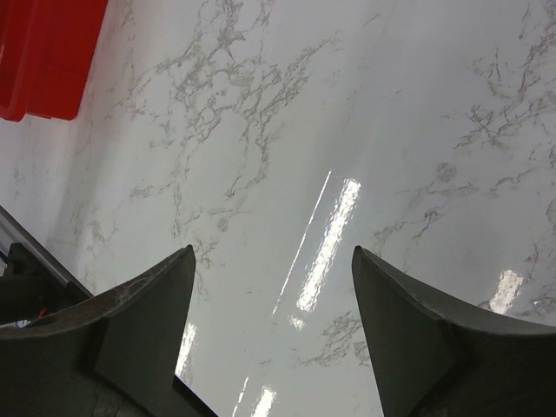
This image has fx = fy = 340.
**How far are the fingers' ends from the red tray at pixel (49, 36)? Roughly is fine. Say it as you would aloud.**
Forty centimetres

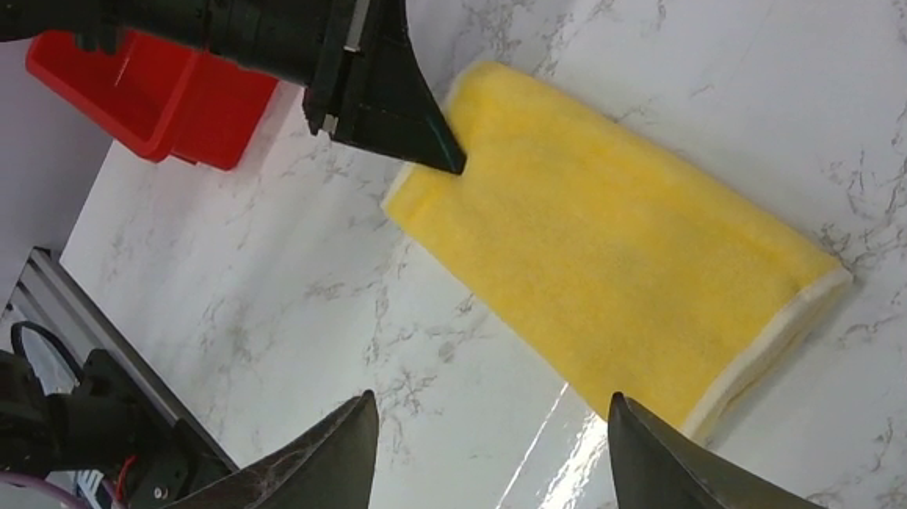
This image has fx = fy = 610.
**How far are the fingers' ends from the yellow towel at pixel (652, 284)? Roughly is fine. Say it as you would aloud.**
Eighteen centimetres

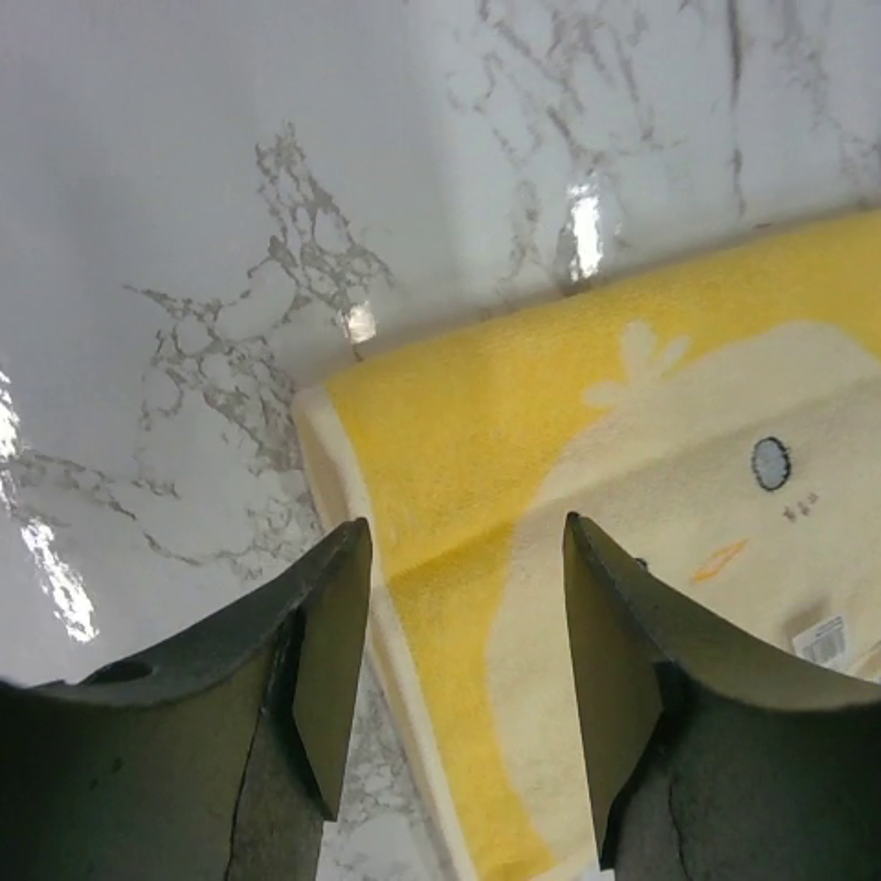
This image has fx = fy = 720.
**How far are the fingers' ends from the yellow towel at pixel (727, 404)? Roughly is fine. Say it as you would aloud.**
Fifteen centimetres

